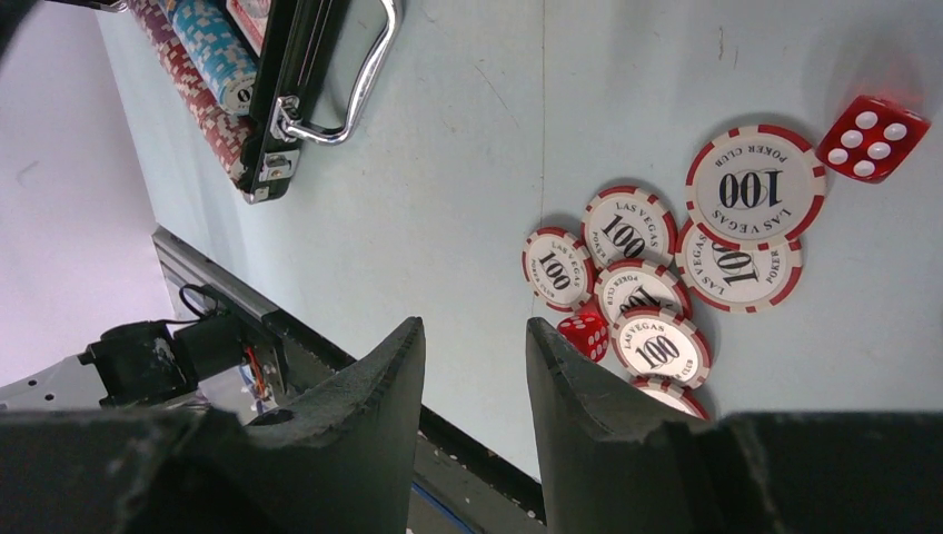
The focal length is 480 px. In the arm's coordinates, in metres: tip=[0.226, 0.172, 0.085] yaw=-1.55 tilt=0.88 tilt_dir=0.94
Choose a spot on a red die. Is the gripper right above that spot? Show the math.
Red die: pixel (872, 136)
Where the gripper would land: (601, 258)
Offset right in the picture: about 0.078 m
Offset up in the picture: about 0.057 m
Picture right, in the arm's axes = (cos(yaw), sin(yaw)) = (cos(-1.55), sin(-1.55)) = (0.021, -1.000)
Picture up, in the arm's axes = (-sin(yaw), cos(yaw)) = (1.000, 0.021)
Move = offset right * picture right + offset up * picture up = 0.078 * (0.021, -1.000) + 0.057 * (1.000, 0.021) = (0.059, -0.077) m
New position = tip + move = (0.226, 0.172) + (0.059, -0.077) = (0.285, 0.095) m
Length of the move = sqrt(0.059^2 + (-0.077)^2) = 0.097 m
Lined up (within 0.02 m)? 0.097 >= 0.02, so no
